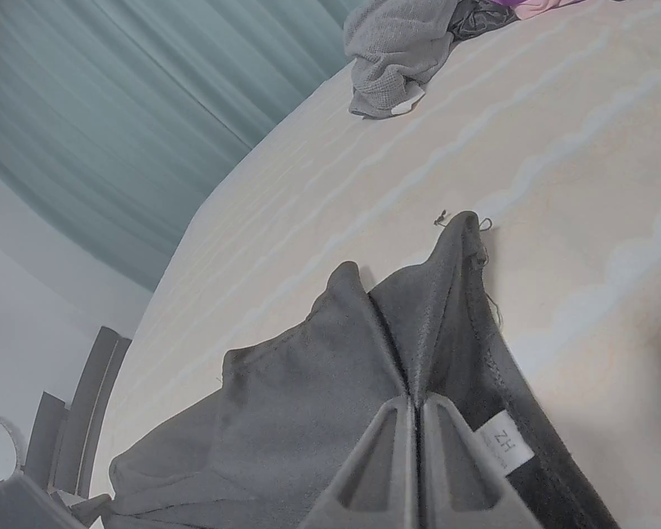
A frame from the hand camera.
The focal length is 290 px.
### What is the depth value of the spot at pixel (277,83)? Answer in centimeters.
~135.2 cm

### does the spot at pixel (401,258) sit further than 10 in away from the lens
no

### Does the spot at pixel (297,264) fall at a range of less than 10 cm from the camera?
no

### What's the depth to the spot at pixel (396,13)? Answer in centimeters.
~29.3 cm

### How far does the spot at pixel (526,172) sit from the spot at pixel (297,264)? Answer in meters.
~0.195 m

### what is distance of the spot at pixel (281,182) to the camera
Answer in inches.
~18.7 in

